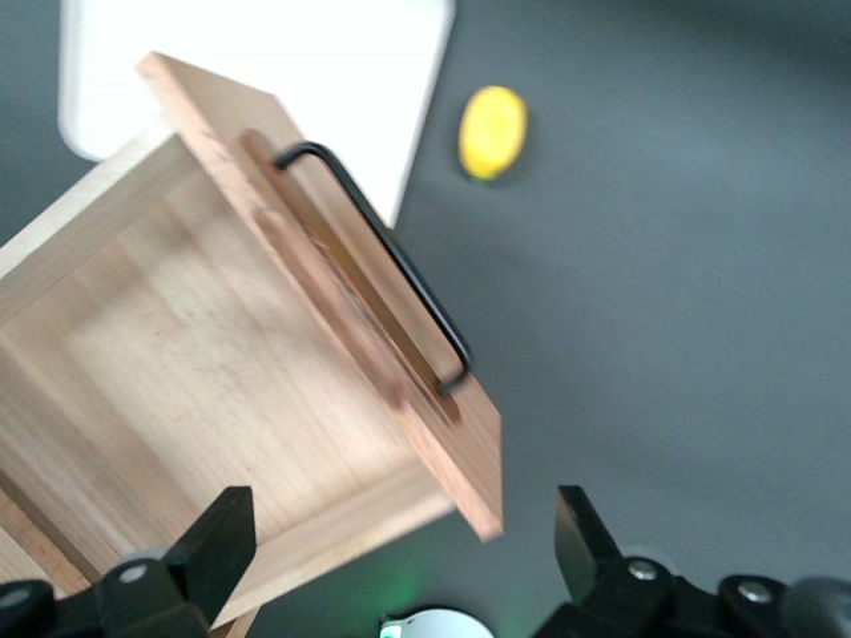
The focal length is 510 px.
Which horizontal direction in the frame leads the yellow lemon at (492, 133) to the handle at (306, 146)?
left
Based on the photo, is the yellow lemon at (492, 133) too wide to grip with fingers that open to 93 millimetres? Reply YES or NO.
NO
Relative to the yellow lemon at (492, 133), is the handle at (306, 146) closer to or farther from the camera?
closer
